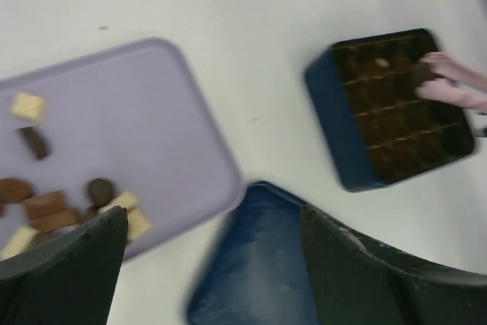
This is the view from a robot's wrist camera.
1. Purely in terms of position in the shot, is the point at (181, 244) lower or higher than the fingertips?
lower
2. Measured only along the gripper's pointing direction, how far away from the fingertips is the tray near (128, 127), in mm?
175 millimetres
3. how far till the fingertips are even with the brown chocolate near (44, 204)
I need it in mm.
81 millimetres
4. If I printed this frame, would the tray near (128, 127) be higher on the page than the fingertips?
yes
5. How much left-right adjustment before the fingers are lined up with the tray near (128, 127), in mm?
left 94 millimetres
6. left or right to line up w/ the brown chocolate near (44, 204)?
left
